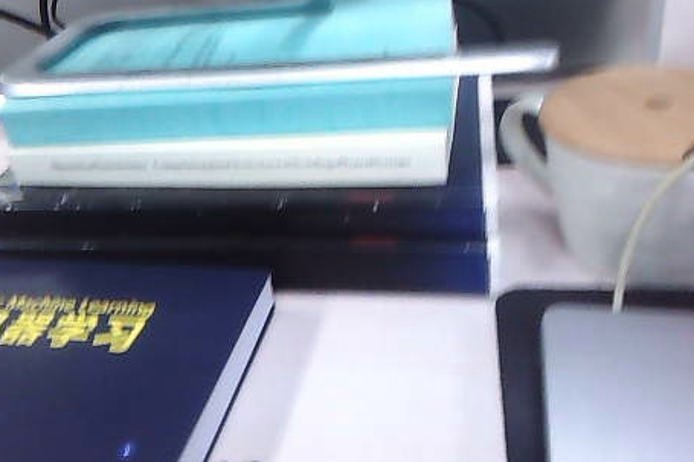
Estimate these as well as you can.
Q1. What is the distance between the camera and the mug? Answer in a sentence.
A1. Seen from the camera, the mug lies at a depth of 31.6cm.

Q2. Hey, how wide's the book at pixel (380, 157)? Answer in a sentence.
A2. The estimated width of the book at pixel (380, 157) is 2.5cm.

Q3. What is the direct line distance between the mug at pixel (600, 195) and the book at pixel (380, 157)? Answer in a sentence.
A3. The book at pixel (380, 157) lies at a distance from the mug at pixel (600, 195) of about 10.5cm.

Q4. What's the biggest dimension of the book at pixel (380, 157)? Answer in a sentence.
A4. The length of the book at pixel (380, 157) is about 25.0cm.

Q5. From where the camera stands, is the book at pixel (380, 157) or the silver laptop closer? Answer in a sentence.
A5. Out of the book at pixel (380, 157) and the silver laptop, closest to the camera is the silver laptop.

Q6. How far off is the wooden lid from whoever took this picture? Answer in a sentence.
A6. The wooden lid has a depth from the camera of 32.6cm.

